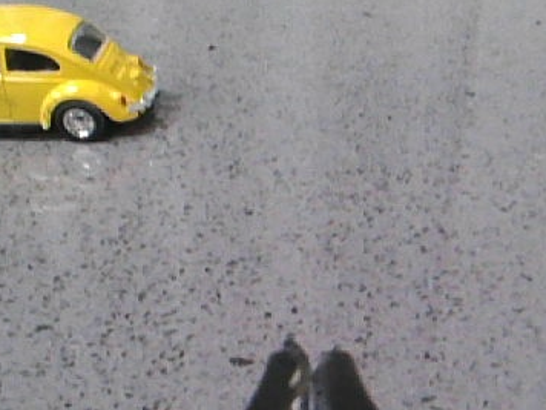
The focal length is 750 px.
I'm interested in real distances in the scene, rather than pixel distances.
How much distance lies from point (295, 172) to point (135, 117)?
2.71 inches

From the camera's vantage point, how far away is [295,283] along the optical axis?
0.22m

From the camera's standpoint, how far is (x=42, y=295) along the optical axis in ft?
0.72

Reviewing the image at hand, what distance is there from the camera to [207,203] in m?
0.26

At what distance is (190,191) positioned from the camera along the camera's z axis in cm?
26.4

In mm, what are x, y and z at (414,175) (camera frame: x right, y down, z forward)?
(51, -11, 268)

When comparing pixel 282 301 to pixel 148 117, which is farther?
pixel 148 117

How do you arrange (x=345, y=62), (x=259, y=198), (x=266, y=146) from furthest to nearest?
(x=345, y=62), (x=266, y=146), (x=259, y=198)

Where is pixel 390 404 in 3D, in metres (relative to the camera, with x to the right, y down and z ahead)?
(0.029, 0.049, 0.184)

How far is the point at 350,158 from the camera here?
0.28 metres

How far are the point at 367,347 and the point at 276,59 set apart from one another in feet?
0.63

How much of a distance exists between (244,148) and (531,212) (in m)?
0.11

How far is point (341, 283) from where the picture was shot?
0.725 ft

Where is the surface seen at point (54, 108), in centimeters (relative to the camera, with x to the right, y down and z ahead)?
(-8.2, -3.6, 28.8)

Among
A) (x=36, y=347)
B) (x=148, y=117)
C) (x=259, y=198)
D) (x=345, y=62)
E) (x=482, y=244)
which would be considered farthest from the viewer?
(x=345, y=62)

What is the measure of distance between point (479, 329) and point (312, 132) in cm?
12.0

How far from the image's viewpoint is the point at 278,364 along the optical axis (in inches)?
4.25

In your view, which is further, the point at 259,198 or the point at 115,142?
the point at 115,142

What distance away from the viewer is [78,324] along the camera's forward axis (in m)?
0.21

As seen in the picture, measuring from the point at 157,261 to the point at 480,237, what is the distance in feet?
0.34

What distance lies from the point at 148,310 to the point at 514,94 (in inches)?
7.64

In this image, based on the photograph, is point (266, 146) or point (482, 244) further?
point (266, 146)

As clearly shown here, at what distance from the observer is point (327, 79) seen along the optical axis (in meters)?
0.34
